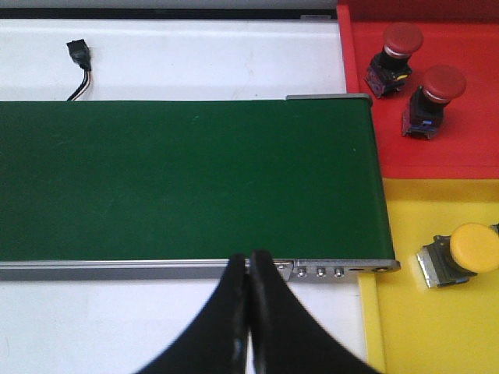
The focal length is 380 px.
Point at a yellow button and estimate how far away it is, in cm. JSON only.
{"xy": [473, 241], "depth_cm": 28.7}
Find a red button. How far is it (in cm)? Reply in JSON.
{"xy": [402, 37], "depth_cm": 37.4}
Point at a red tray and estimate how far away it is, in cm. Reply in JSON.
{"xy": [463, 152], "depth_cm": 40.2}
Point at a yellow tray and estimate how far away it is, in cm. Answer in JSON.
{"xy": [422, 329], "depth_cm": 33.1}
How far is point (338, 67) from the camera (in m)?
0.458
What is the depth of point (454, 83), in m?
0.349
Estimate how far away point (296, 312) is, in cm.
8.0
